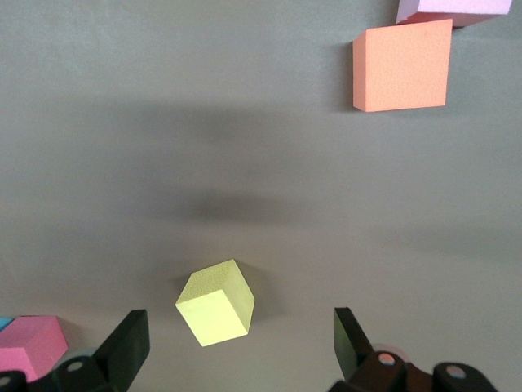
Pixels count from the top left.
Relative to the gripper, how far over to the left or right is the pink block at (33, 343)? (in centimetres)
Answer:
Left 28.6 cm
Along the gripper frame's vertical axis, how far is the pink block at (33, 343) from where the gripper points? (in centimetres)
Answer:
Down 15.9 cm
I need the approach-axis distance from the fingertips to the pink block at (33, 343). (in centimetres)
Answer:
23.1 cm
